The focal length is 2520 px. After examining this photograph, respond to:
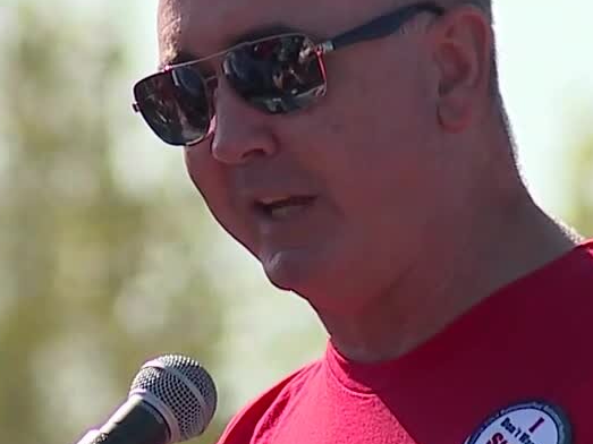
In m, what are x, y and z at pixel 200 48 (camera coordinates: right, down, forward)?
(-0.13, -0.23, 3.29)

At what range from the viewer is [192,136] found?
3.37 metres

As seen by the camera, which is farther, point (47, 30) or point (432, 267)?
point (47, 30)

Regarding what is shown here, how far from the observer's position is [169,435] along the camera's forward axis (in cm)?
343

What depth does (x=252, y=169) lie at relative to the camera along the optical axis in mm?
3262

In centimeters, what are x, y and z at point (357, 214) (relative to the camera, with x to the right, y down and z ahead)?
(8, -1, 323)

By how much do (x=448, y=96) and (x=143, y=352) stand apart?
12.3 metres

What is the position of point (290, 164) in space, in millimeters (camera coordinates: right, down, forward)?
(-7, -73, 3235)

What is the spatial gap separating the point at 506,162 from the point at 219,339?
12.0 meters

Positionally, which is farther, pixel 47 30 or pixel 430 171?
pixel 47 30

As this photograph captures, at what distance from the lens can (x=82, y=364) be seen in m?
15.9

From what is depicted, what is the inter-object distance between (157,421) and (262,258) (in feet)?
0.96

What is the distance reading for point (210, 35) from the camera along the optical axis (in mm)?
3275

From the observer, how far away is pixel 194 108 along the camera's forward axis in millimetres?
3343

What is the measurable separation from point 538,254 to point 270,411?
57 cm

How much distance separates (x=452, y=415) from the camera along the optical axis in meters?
3.16

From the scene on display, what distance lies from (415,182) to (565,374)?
12.9 inches

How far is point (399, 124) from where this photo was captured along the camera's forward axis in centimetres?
323

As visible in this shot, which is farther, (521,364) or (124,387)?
(124,387)

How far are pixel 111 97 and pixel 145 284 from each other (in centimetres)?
144

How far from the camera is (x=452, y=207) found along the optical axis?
3278 mm
